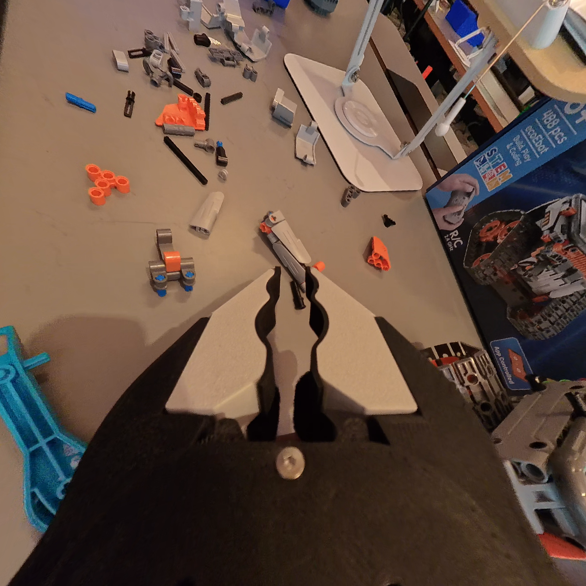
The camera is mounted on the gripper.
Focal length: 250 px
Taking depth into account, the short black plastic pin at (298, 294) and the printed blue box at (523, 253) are 25.2 cm apart.
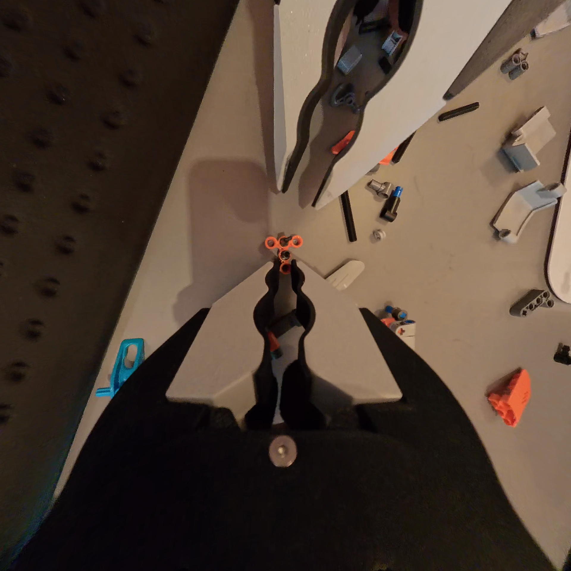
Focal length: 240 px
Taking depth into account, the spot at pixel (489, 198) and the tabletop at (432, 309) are 9.4 cm apart.
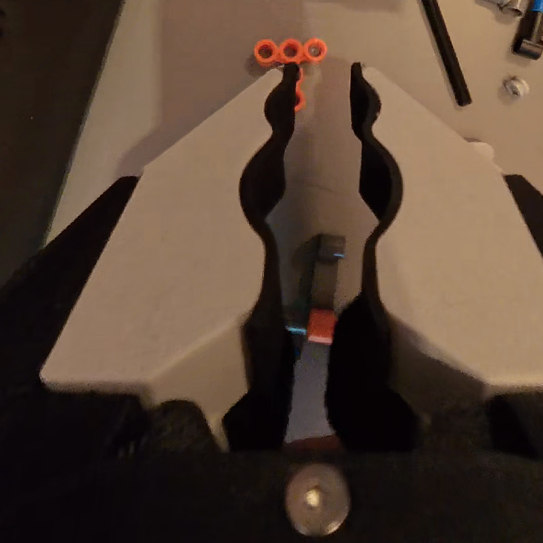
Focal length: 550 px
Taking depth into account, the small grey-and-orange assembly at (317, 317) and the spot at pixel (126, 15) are 11.4 cm apart.
